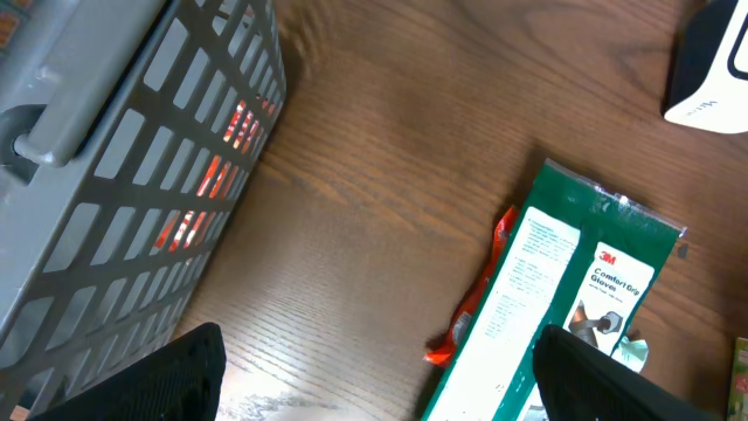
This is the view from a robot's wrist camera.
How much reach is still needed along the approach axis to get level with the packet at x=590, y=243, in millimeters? The packet at x=590, y=243 is 213 mm ahead.
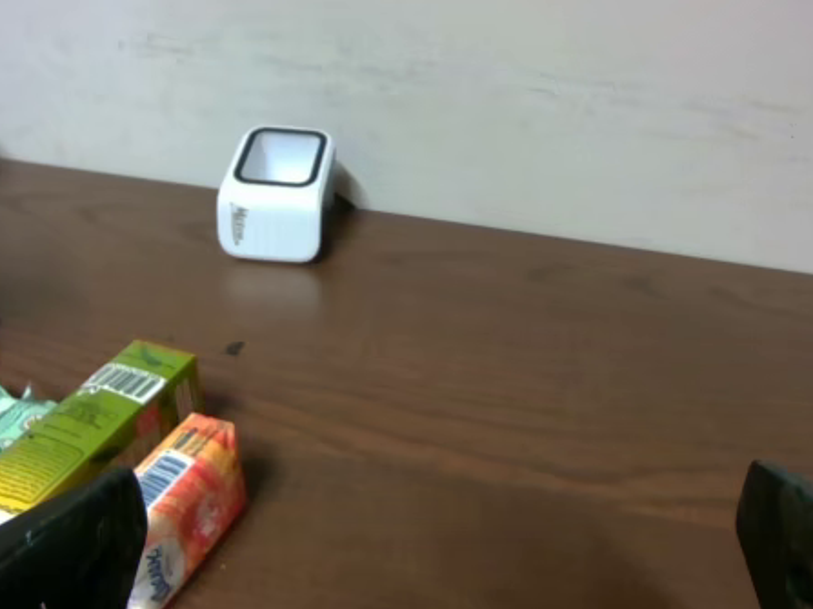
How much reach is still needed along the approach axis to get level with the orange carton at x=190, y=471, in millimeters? The orange carton at x=190, y=471 is 118 mm ahead.
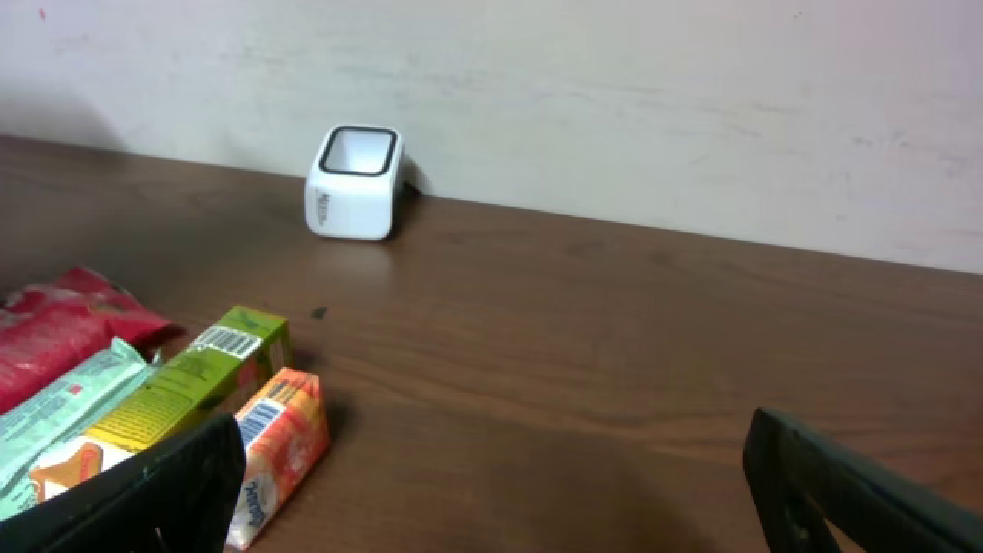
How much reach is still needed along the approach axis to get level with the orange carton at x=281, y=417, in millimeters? The orange carton at x=281, y=417 is 117 mm ahead.
